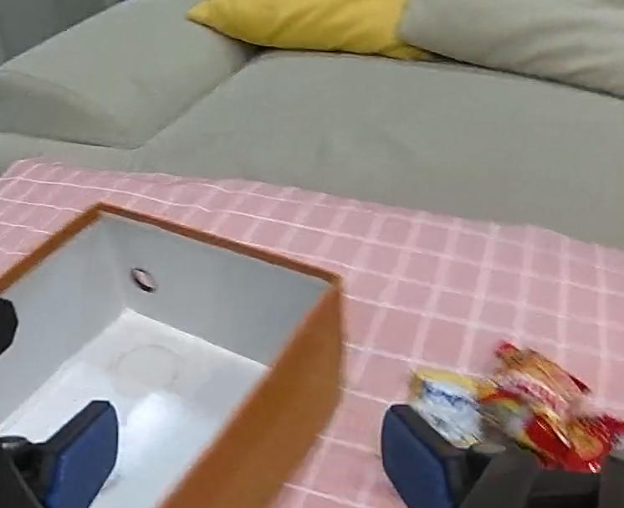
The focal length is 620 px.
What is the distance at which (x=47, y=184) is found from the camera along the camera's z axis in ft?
2.333

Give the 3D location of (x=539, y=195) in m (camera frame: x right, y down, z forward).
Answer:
(0.256, -0.066, 0.669)

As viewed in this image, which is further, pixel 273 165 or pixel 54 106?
pixel 54 106

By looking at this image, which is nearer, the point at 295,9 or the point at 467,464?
the point at 467,464

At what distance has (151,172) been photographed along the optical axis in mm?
761

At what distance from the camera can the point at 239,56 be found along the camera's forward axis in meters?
1.048

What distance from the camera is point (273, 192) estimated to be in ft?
2.237

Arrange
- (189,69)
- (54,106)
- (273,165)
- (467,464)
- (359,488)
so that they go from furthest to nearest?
(189,69) > (54,106) > (273,165) > (359,488) > (467,464)

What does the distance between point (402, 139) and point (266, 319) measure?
394 millimetres

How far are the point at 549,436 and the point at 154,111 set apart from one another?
70.6 cm

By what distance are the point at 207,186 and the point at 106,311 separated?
0.234 metres

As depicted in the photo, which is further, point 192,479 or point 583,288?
point 583,288

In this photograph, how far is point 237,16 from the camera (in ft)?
3.303

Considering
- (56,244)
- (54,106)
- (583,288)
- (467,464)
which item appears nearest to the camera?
(467,464)

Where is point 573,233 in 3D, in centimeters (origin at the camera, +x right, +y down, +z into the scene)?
(27.8, -2.2, 62.4)

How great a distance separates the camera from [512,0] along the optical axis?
86.8cm

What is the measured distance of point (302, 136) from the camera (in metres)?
0.779

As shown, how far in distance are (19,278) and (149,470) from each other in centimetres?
16.3

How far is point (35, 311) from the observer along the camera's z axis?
42.8 cm

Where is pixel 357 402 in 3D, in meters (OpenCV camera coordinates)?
(0.034, 0.108, 0.449)

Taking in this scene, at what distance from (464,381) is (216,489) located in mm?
224

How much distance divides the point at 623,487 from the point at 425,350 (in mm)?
412

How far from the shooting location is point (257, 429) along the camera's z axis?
325 millimetres
